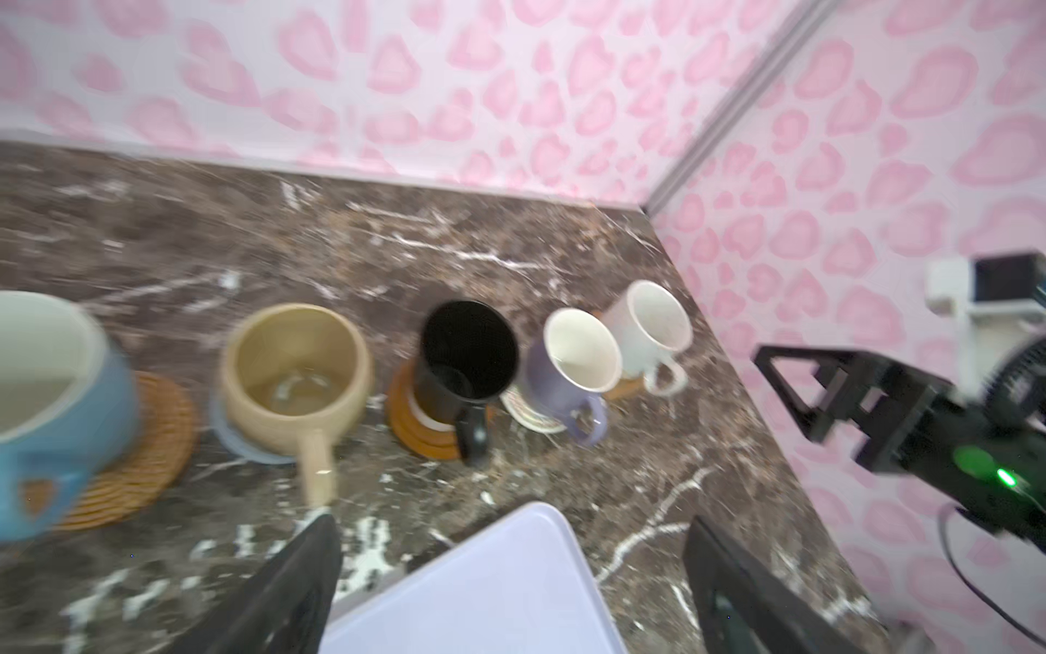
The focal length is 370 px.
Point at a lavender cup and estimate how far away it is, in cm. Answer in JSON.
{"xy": [572, 387], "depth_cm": 34.5}
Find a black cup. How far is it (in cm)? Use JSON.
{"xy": [466, 366], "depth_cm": 37.7}
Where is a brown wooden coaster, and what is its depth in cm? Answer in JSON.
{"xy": [132, 482], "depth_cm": 25.9}
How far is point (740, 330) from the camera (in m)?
0.671
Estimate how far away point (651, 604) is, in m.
0.362
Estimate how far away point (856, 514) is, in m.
0.542
